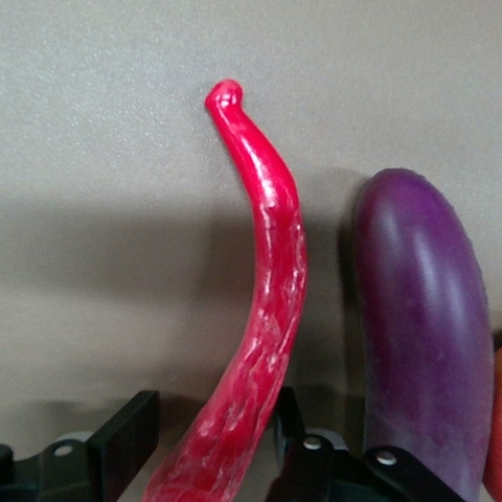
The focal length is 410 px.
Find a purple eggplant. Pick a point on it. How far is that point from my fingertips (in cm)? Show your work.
Where the fingertips would meet: pixel (213, 408), depth ≈ 16.4 cm
Purple eggplant: pixel (421, 295), depth ≈ 12.3 cm
Ahead = object depth − fingertip depth = 12.3 − 16.4 = -4.1 cm
Right of the fingertips ≈ 6.6 cm
Down from the fingertips ≈ -5.0 cm
Straight-line distance = √(ahead² + right² + down²) = √((-4.1)² + 6.6² + (-5.0)²) = 9.2 cm
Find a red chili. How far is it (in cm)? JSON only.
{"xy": [206, 468], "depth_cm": 12.6}
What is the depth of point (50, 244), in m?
0.132
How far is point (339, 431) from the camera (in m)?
0.161
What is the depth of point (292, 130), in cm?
13.7
